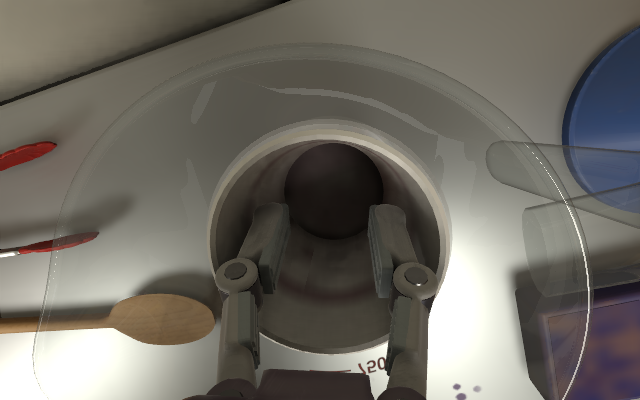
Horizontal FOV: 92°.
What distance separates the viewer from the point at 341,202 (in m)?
0.186

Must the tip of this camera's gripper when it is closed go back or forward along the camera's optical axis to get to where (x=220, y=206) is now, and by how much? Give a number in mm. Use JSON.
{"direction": "back", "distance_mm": 20}

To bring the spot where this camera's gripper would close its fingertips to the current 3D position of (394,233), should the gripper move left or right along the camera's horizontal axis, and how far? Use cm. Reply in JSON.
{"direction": "right", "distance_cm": 2.3}

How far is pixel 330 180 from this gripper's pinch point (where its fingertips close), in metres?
0.069

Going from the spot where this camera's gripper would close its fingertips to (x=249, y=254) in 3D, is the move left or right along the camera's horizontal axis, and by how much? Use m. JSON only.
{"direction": "left", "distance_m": 0.026}

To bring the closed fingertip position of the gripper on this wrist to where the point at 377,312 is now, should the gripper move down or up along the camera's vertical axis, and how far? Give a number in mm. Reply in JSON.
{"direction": "down", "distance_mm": 30}

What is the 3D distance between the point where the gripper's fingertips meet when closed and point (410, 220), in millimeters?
37

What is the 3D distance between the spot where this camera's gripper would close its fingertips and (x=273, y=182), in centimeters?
5.2

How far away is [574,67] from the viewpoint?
0.594ft

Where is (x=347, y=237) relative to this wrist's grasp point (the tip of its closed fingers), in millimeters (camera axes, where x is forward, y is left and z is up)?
(72, -14, -10)

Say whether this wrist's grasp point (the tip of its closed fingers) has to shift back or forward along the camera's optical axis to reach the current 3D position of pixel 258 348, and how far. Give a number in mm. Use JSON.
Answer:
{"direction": "back", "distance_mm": 34}

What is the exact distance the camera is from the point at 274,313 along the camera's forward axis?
0.392ft

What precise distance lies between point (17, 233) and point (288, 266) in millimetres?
231

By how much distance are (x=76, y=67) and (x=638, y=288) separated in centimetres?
37.7

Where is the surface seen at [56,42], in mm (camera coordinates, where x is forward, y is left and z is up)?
(164, 141, 84)

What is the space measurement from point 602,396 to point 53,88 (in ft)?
1.358

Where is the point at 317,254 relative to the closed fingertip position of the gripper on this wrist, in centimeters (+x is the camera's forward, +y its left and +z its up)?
(5.4, 0.5, -1.7)

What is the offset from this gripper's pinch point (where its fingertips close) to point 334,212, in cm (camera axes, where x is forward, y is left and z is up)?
(6.9, -0.6, 0.6)

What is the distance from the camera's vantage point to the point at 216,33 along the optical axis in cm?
19.0

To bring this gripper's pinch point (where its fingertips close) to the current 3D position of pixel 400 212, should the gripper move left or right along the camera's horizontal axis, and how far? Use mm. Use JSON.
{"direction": "right", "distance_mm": 27}
